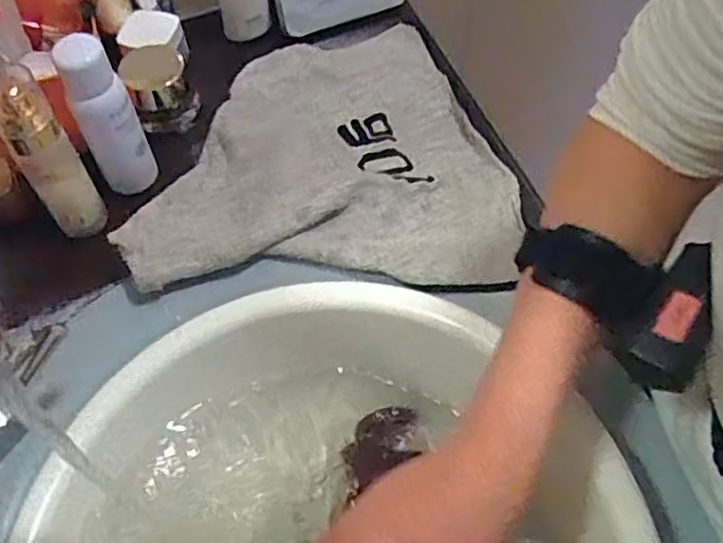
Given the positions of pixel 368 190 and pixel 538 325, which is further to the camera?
pixel 368 190

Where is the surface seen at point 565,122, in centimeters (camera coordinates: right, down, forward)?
(29.2, -21.4, 98.6)

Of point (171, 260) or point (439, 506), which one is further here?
point (171, 260)

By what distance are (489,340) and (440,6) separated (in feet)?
1.639

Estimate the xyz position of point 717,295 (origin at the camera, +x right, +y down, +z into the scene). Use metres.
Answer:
(0.159, 0.011, 0.312)

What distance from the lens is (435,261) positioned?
513 mm

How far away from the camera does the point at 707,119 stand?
314 millimetres

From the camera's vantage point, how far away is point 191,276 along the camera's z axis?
500mm

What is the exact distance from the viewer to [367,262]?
20.12 inches

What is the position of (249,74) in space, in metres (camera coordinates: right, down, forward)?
(-0.101, -0.177, 0.602)

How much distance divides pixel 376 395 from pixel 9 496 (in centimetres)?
26.0

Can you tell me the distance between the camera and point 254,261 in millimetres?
517

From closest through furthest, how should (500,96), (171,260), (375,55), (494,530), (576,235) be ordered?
(494,530) → (576,235) → (171,260) → (375,55) → (500,96)

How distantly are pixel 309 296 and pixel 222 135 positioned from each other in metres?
0.169

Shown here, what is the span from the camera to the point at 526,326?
0.349 metres

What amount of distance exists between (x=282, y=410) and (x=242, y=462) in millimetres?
47

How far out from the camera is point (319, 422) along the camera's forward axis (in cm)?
51.8

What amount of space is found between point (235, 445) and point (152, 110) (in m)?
0.294

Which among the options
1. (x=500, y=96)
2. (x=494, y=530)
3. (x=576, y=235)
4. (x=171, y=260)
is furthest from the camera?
(x=500, y=96)

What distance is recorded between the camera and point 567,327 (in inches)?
13.25

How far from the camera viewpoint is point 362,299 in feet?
1.622

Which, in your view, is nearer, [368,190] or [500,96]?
[368,190]

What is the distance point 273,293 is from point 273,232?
4.7 cm
